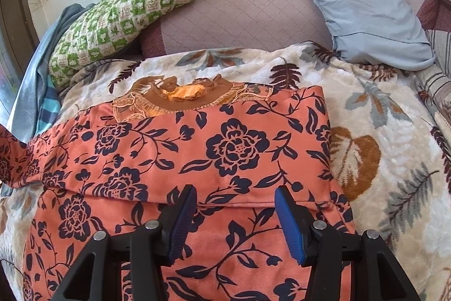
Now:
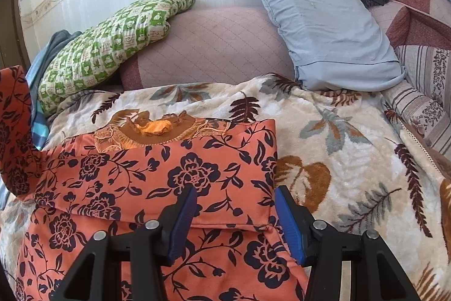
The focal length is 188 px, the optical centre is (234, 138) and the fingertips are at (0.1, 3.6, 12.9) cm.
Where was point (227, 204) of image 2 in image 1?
[282, 178]
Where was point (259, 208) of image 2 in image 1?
[319, 182]
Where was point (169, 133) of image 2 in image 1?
[203, 98]
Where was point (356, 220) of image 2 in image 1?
[405, 199]
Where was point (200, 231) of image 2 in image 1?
[250, 211]
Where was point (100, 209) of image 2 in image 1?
[120, 188]
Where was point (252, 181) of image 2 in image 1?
[308, 152]
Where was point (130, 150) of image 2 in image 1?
[156, 117]
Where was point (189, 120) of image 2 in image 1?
[225, 85]
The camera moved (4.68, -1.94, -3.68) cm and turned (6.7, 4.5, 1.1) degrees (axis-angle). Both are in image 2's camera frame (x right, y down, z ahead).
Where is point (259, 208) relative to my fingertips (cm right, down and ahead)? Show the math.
Same point in image 1: (319, 182)
Lens distortion: too large to triangulate
Depth ≈ 21.5 cm
Right of the camera ≈ 3.0 cm
Down from the camera ≈ 8.4 cm
Offset = (right, down, depth) − fingertips = (3.0, 8.4, 21.5) − (0.1, 3.6, 12.9) = (2.9, 4.8, 8.6) cm
Is that point where the fingertips would close? no
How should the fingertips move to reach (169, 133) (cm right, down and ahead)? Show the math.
Same point in image 1: (203, 98)
Lens distortion: too large to triangulate
Depth ≈ 33.8 cm
Right of the camera ≈ -12.1 cm
Down from the camera ≈ -1.0 cm
Offset = (right, down, depth) − fingertips = (-12.1, -1.0, 33.8) − (0.1, 3.6, 12.9) = (-12.2, -4.6, 20.9) cm
Is that point where the fingertips would close? no
